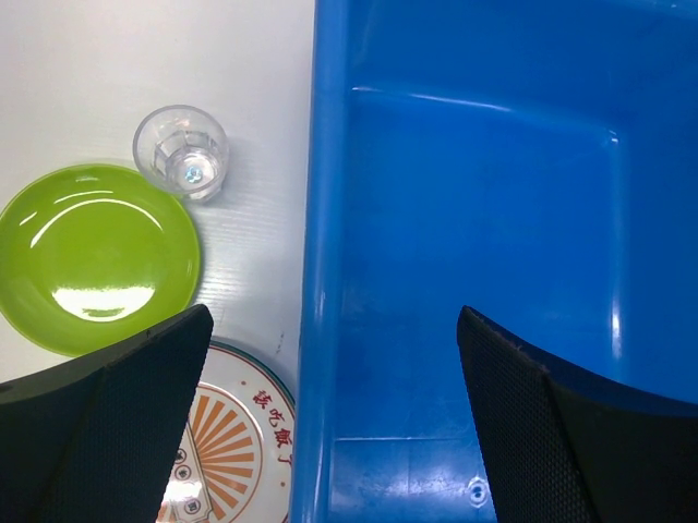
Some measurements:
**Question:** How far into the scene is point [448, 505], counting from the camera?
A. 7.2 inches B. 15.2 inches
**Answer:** B

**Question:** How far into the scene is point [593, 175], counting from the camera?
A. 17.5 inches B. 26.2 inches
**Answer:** A

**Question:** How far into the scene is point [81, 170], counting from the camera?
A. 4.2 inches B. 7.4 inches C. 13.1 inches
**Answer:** C

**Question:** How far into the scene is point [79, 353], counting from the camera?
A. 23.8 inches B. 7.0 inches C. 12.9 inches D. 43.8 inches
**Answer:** C

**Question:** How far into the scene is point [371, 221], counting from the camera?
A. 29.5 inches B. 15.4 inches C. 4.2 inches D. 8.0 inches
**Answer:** B

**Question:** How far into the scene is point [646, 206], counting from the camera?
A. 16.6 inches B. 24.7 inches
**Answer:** A

